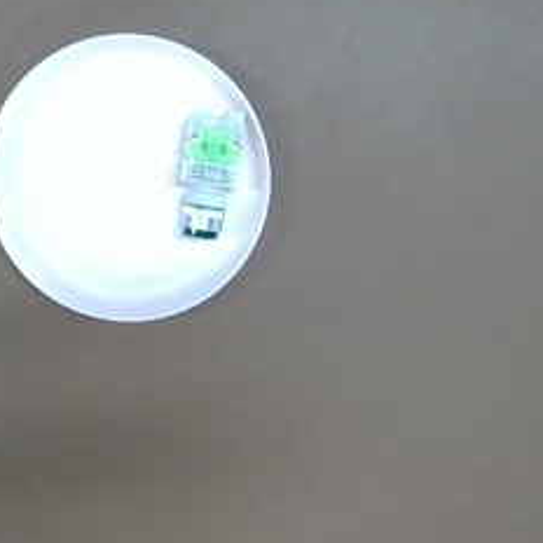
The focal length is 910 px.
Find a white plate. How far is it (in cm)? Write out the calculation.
Pixel: (71, 190)
Endpoints: (127, 33), (127, 321)
Size in pixels = 321 - 33 = 288 px
Actual size ≈ 18.5 cm
Depth = focal length * actual size / size in pixels = 910 * 18.5 / 288 = 58.5 cm
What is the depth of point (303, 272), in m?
0.611
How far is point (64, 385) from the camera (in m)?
0.625
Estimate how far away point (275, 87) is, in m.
0.589
